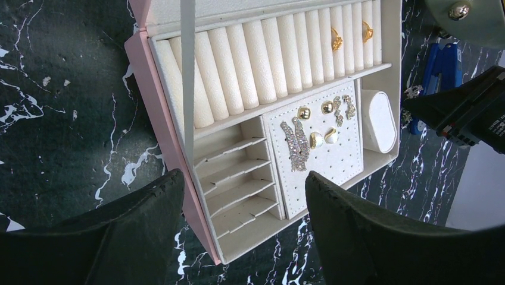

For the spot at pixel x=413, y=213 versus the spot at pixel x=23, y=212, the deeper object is the spot at pixel x=413, y=213.
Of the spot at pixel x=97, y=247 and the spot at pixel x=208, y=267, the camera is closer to the spot at pixel x=97, y=247.
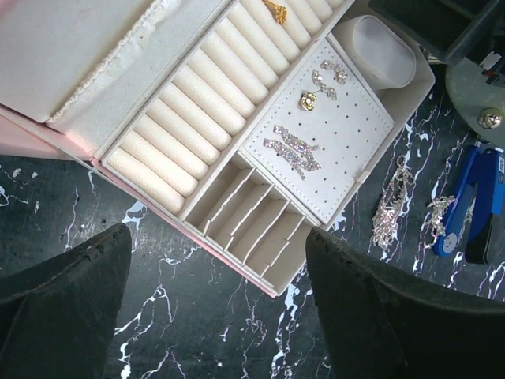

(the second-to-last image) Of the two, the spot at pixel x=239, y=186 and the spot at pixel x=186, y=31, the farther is the spot at pixel x=239, y=186.
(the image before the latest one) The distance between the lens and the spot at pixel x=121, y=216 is 0.08 meters.
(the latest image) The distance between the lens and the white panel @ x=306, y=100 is 0.25 meters.
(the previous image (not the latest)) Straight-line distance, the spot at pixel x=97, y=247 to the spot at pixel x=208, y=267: 0.26 meters.
